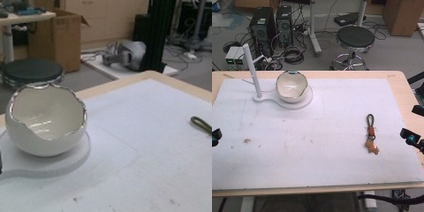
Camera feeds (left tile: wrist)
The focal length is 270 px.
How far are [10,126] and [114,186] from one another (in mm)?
188

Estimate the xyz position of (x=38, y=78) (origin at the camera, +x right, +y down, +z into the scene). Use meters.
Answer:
(-0.325, -0.131, 1.315)

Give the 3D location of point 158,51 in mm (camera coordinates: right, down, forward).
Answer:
(348, -365, 1820)

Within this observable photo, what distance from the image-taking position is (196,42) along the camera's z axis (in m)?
3.703

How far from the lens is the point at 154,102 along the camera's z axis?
721mm

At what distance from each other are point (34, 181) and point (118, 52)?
7.872ft

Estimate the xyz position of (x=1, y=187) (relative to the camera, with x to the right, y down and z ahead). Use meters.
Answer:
(-0.159, 0.124, 0.417)

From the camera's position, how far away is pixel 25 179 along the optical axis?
43.5 cm

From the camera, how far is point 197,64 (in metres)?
3.199

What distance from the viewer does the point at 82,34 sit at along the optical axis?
3244 mm

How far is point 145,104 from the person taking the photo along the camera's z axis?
0.711 meters

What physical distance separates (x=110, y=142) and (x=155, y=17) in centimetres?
138.3

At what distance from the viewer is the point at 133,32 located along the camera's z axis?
373.3 cm

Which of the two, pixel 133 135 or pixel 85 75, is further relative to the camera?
pixel 85 75

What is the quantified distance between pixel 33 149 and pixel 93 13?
3.029 metres

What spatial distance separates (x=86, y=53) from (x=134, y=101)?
8.261 feet

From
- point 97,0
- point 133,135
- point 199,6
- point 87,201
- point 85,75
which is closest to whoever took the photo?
point 87,201

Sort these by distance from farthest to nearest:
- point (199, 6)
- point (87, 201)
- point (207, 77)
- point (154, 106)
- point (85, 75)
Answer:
point (199, 6)
point (207, 77)
point (85, 75)
point (154, 106)
point (87, 201)

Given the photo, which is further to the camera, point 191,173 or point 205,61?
point 205,61

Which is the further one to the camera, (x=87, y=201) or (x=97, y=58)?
(x=97, y=58)

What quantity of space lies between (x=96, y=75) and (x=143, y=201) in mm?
2273

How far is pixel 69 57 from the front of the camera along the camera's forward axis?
257.4cm

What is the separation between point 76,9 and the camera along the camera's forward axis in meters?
3.053
